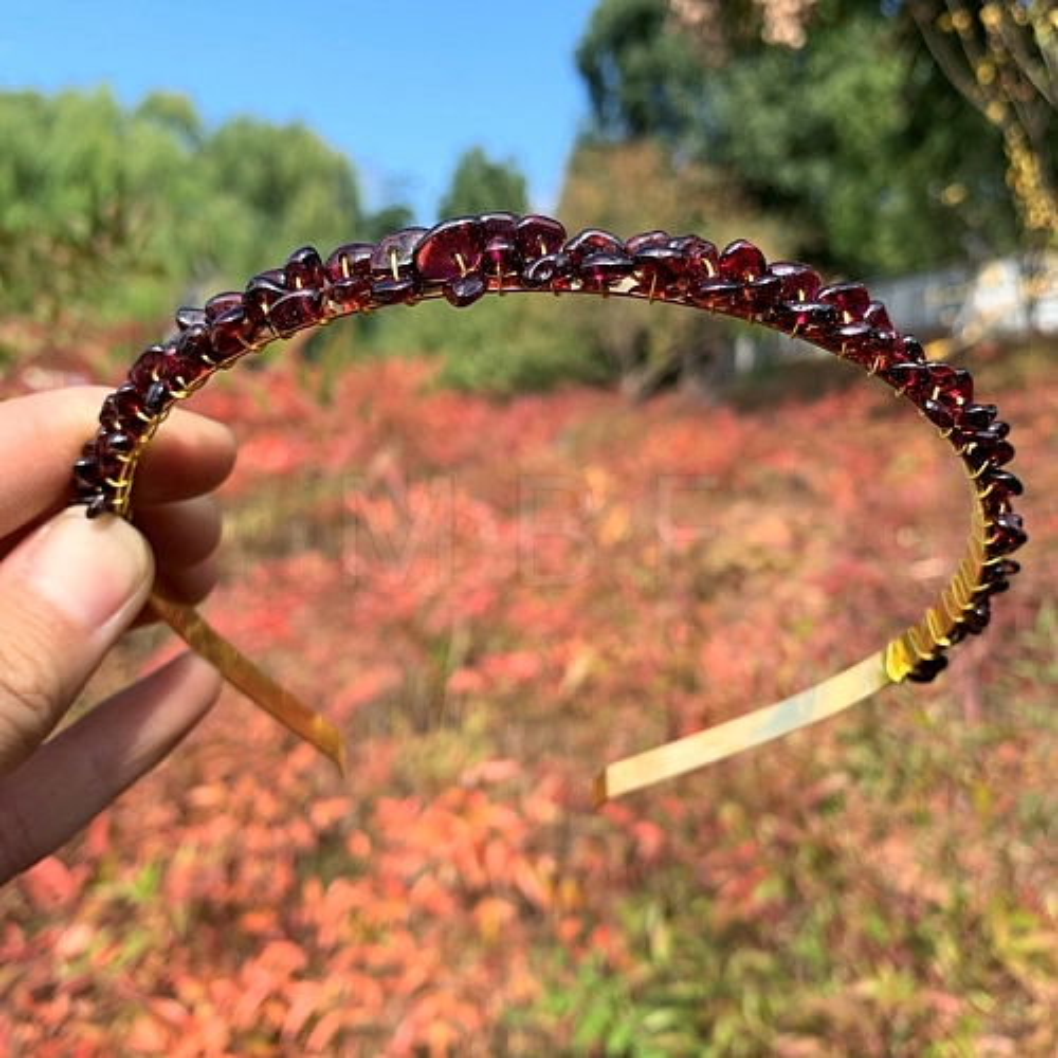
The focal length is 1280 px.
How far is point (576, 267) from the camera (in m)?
0.174
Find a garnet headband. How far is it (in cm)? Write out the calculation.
Location: (582, 274)
Endpoints: (151, 350), (1014, 485)
Apparent span = sqrt((1014 - 151)^2 + (485 - 350)^2) = 873 px
Actual span ≈ 12.6 cm
Depth = focal length * actual span / apparent span = 1280 * 12.6 / 873 = 18.5 cm
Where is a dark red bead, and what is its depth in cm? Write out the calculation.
Location: (451, 250)
Endpoints: (420, 274), (483, 225)
Apparent span = sqrt((483 - 420)^2 + (274 - 225)^2) = 80 px
Actual span ≈ 1.1 cm
Depth = focal length * actual span / apparent span = 1280 * 1.1 / 80 = 17.6 cm
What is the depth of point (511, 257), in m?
0.173
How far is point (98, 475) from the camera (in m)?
0.213
